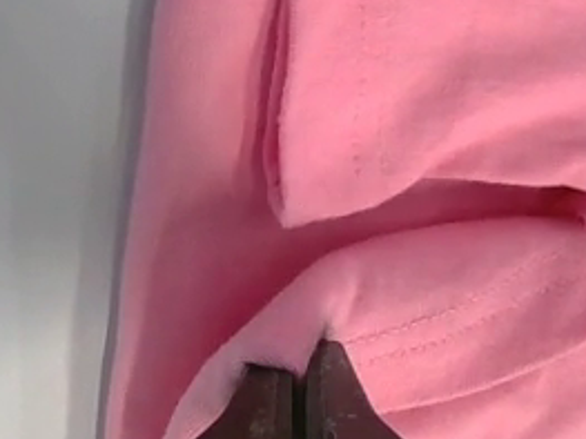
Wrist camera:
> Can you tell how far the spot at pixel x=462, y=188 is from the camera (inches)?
7.1 inches
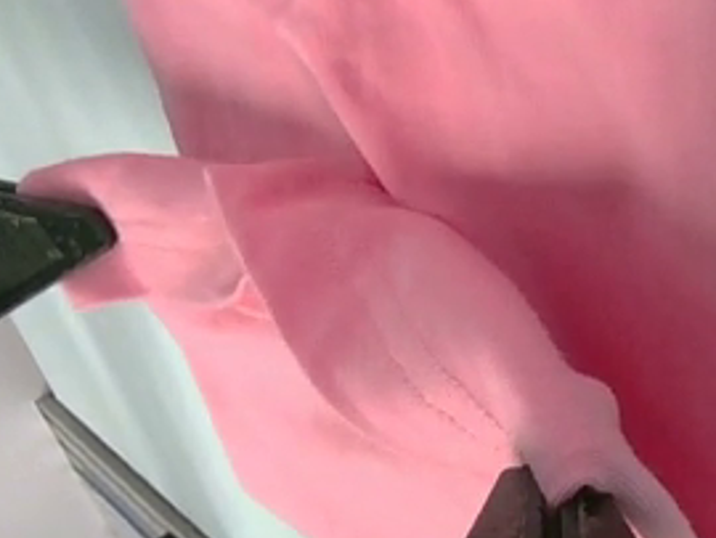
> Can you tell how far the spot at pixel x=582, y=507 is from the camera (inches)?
5.2 inches
